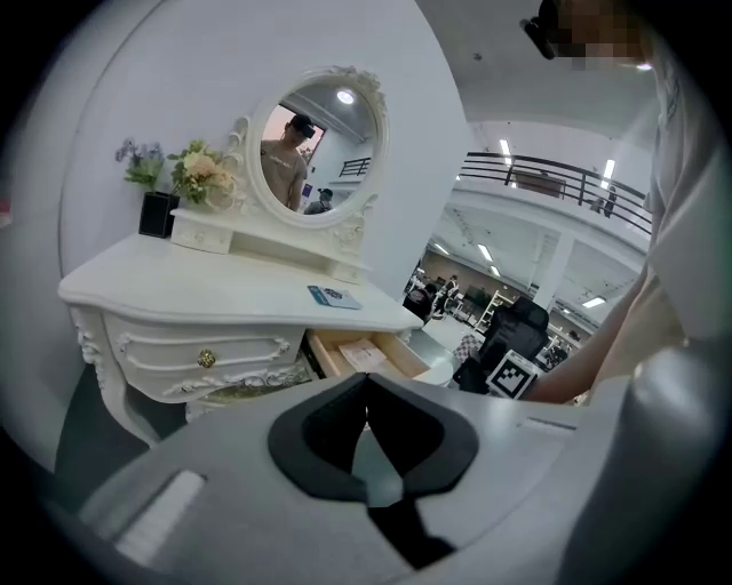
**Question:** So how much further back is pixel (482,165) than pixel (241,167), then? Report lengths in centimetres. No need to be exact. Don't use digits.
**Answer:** two hundred twenty-two centimetres

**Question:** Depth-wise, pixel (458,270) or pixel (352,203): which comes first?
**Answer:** pixel (352,203)

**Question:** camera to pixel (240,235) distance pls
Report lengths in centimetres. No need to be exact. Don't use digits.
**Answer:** forty-six centimetres

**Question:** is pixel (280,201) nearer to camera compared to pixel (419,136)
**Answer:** yes

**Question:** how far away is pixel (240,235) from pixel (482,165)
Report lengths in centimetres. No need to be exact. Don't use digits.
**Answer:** four hundred eighteen centimetres

